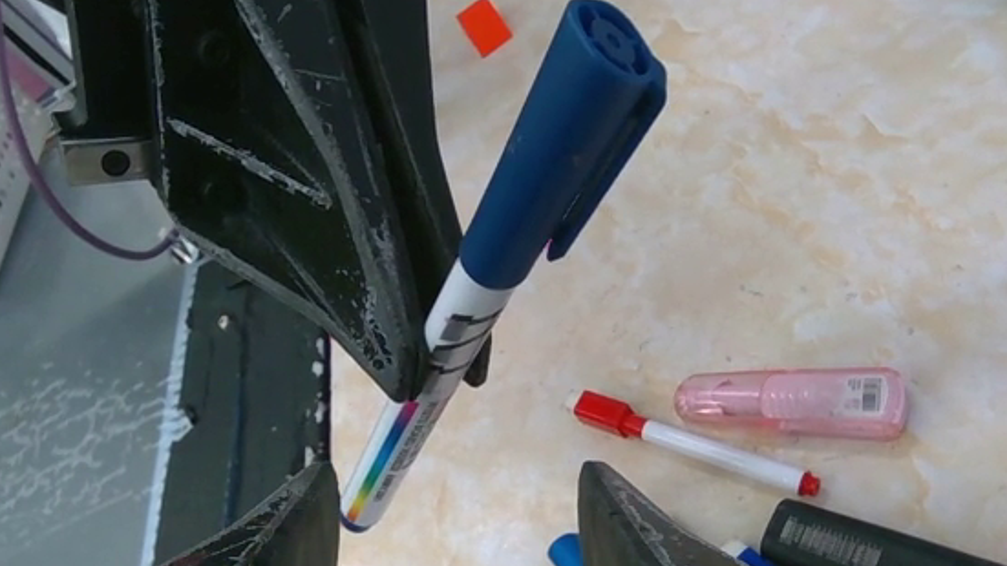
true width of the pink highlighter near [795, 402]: 2.4 centimeters
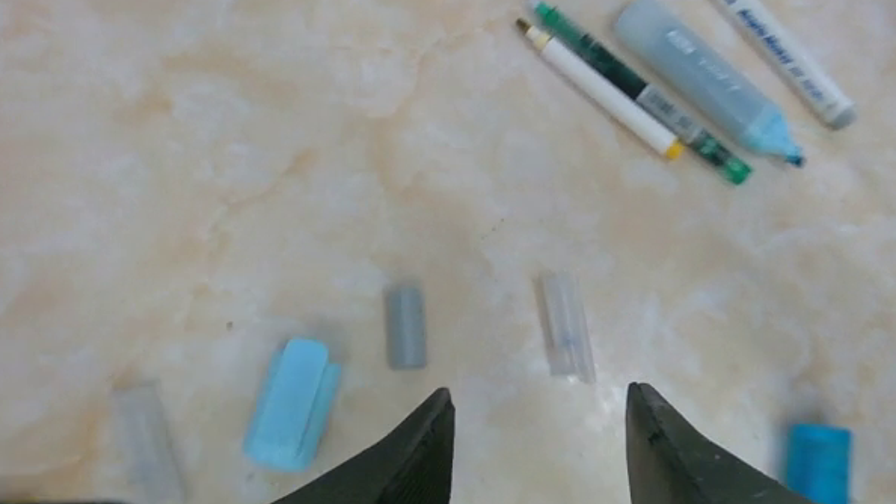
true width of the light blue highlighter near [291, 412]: 2.2 centimeters
